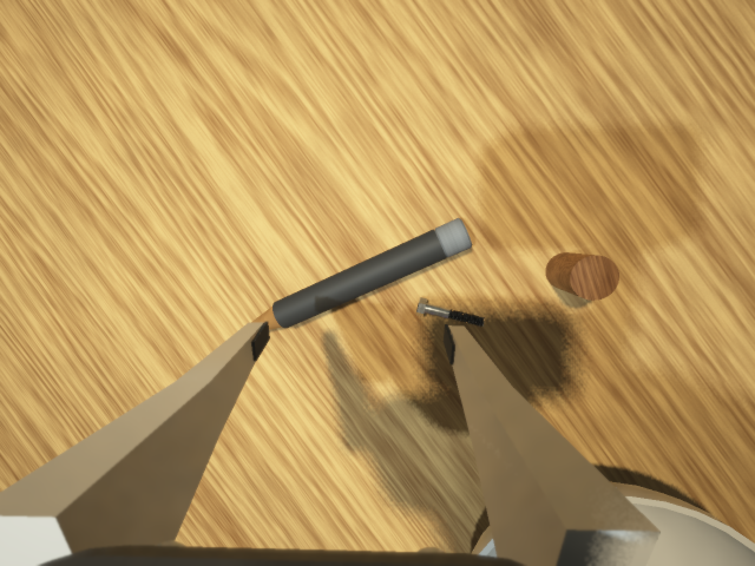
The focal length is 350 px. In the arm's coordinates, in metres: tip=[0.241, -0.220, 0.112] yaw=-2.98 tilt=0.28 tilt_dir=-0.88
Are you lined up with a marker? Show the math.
Marker: at (369, 275)
Going straight down, the gripper lands at: (380, 303)
Error right in the picture ≈ -0.003 m
Error up in the picture ≈ 0.019 m
Picture right, in the arm's axes = (cos(yaw), sin(yaw)) = (cos(-2.98), sin(-2.98)) = (-0.987, -0.161)
Picture up, in the arm's axes = (-sin(yaw), cos(yaw)) = (0.161, -0.987)
Move = error right × picture right + error up × picture up = -0.003 × (-0.987, -0.161) + 0.019 × (0.161, -0.987) = (0.006, -0.018) m
New position = tip + move = (0.241, -0.220) + (0.006, -0.018) = (0.247, -0.238) m
Length of the move = √(0.006² + (-0.018)²) = 0.019 m
Lined up (within 0.02 m)? 0.019 < 0.02, so yes
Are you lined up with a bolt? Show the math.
Bolt: at (447, 313)
Going straight down, the gripper lands at: (380, 303)
Error right in the picture ≈ 0.039 m
Error up in the picture ≈ -0.002 m
Picture right, in the arm's axes = (cos(yaw), sin(yaw)) = (cos(-2.98), sin(-2.98)) = (-0.987, -0.161)
Picture up, in the arm's axes = (-sin(yaw), cos(yaw)) = (0.161, -0.987)
Move = error right × picture right + error up × picture up = 0.039 × (-0.987, -0.161) + (-0.002) × (0.161, -0.987) = (-0.039, -0.004) m
New position = tip + move = (0.241, -0.220) + (-0.039, -0.004) = (0.202, -0.224) m
Length of the move = √((-0.039)² + (-0.004)²) = 0.039 m
Lined up (within 0.02 m)? 0.039 ≥ 0.02, so no
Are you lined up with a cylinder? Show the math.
Cylinder: at (583, 275)
Going straight down, the gripper lands at: (380, 303)
Error right in the picture ≈ 0.096 m
Error up in the picture ≈ 0.024 m
Picture right, in the arm's axes = (cos(yaw), sin(yaw)) = (cos(-2.98), sin(-2.98)) = (-0.987, -0.161)
Picture up, in the arm's axes = (-sin(yaw), cos(yaw)) = (0.161, -0.987)
Move = error right × picture right + error up × picture up = 0.096 × (-0.987, -0.161) + 0.024 × (0.161, -0.987) = (-0.091, -0.039) m
New position = tip + move = (0.241, -0.220) + (-0.091, -0.039) = (0.150, -0.259) m
Length of the move = √((-0.091)² + (-0.039)²) = 0.099 m
Lined up (within 0.02 m)? 0.099 ≥ 0.02, so no
